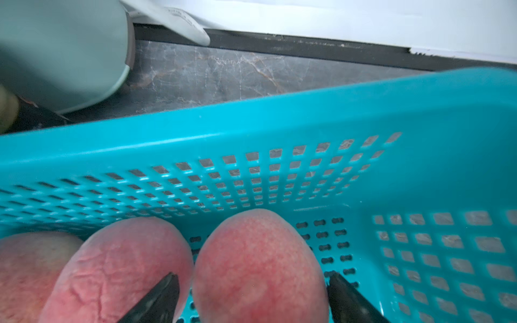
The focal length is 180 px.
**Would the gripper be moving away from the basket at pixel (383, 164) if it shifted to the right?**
no

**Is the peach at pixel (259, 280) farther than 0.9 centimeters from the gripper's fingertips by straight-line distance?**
yes

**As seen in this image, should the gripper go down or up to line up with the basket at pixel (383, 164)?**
up

